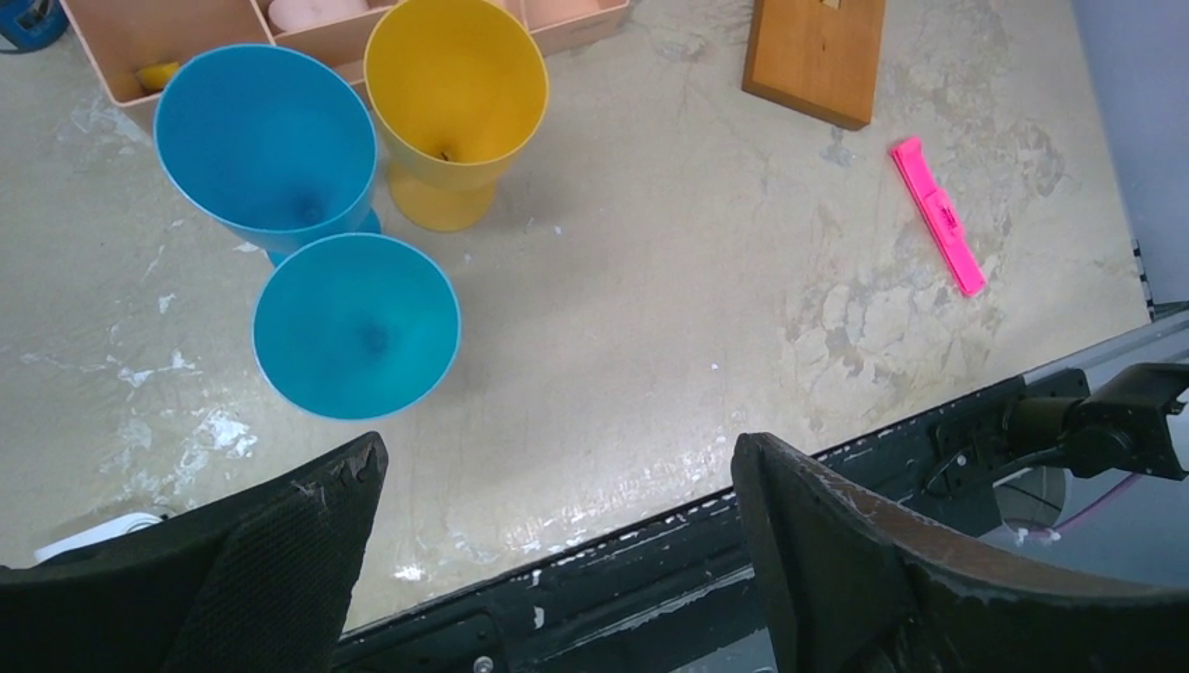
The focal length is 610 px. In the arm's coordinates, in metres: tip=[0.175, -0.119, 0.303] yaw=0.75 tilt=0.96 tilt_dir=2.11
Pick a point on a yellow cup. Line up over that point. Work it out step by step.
Yellow cup: pixel (456, 77)
Spot straight below the gripper: (469, 414)
Error right in the picture ≈ -0.022 m
Error up in the picture ≈ 0.189 m
Picture right, in the arm's axes = (cos(yaw), sin(yaw)) = (cos(0.75), sin(0.75)) = (0.732, 0.682)
Picture up, in the arm's axes = (-sin(yaw), cos(yaw)) = (-0.682, 0.732)
Move = error right * picture right + error up * picture up = -0.022 * (0.732, 0.682) + 0.189 * (-0.682, 0.732) = (-0.145, 0.123) m
New position = tip + move = (0.175, -0.119) + (-0.145, 0.123) = (0.030, 0.004) m
Distance to move = sqrt((-0.145)^2 + 0.123^2) = 0.190 m
Lined up already (within 0.02 m)? 0.190 >= 0.02, so no
